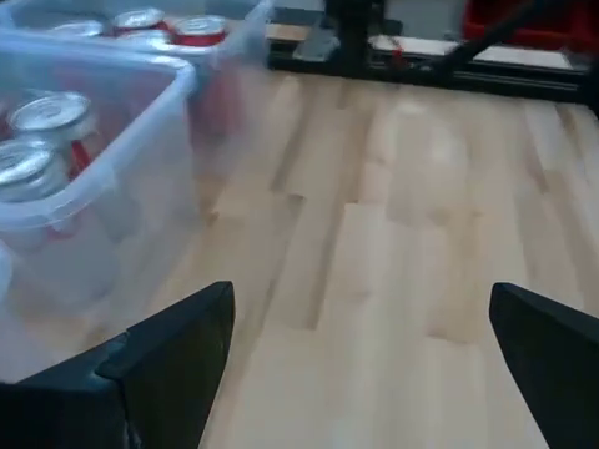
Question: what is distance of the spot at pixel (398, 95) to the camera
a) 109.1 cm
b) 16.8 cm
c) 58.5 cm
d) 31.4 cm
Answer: c

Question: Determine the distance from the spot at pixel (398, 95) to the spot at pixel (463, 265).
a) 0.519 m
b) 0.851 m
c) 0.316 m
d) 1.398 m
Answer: c

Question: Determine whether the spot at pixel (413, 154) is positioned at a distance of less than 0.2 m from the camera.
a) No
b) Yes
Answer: a

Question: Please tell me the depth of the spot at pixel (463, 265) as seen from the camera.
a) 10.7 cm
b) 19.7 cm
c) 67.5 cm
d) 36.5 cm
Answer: d

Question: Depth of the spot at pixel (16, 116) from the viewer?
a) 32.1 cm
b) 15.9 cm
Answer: a

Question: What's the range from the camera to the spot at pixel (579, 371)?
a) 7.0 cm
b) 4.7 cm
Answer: a

